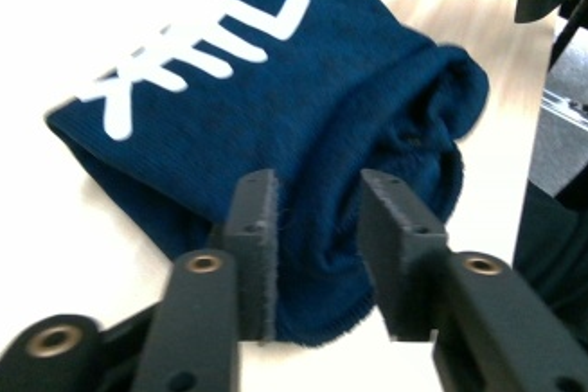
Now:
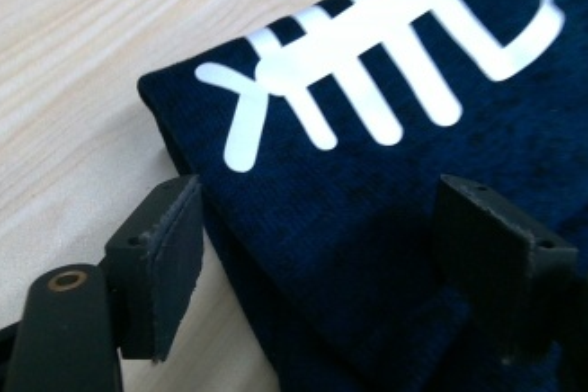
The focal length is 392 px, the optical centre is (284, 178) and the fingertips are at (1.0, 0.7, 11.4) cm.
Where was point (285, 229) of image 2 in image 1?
[166, 162]
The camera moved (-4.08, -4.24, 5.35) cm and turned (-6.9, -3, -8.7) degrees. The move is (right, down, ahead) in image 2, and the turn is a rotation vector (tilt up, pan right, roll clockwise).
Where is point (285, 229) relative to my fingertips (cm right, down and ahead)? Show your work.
In image 1: (166, 162)
Lens distortion: small
Corrected for the turn = (166, 162) rotated by (6.9, 3, 8.7) degrees = (194, 99)
Disparity in y = 99 - 229 = -130 px
Pixels from centre = 99 - 178 = -79 px
Depth = (focal length * move down - pixels from centre * move ahead) / disparity = (392 * (-4.24) - (-79) * 5.35) / (-130) = (-1662.08 - (-422.65)) / (-130) = -1239.43 / (-130) = 9.5 cm
Right of the camera = (x - centre x) * depth / focal length = (285 - 284) * 9.5 / 392 = 0.0 cm
Down from the camera = (y - centre y) * depth / focal length = (229 - 178) * 9.5 / 392 = 1.2 cm
Offset = (right, down, depth) - fingertips = (0.0, 1.2, 9.5) - (1.0, 0.7, 11.4) = (-1.0, 0.5, -1.9) cm
If I closed now, would that point be between the fingertips? yes
